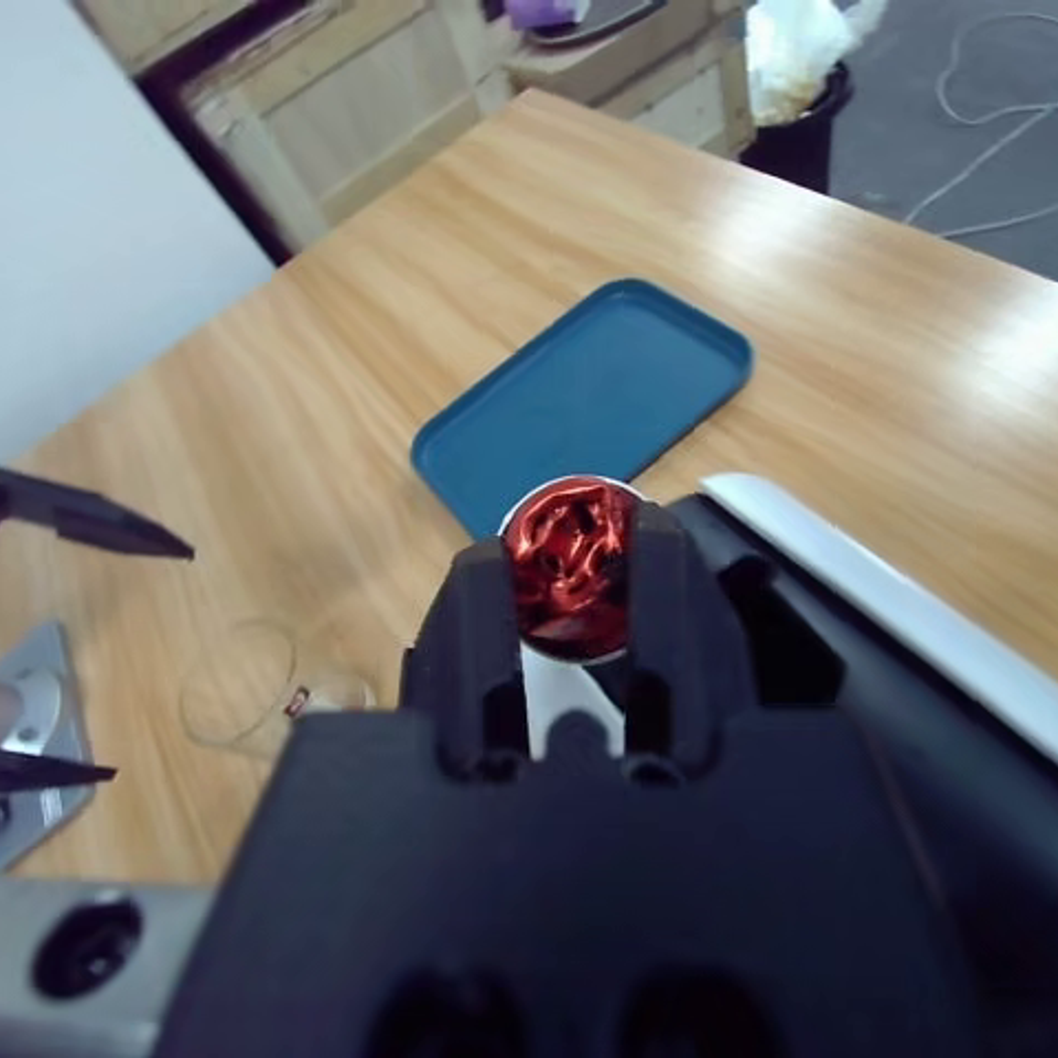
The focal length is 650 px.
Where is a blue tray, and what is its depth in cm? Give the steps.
Position in the image: (620, 380)
Opposite edges: (452, 511), (703, 313)
Span in pixels = √((703 − 452)² + (511 − 313)²) = 320 px
Actual span ≈ 24.1 cm
Distance = focal length × actual span / span in pixels = 650 × 24.1 / 320 = 49.0 cm
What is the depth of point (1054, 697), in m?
0.122
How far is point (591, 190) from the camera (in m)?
0.643
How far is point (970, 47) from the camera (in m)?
1.854
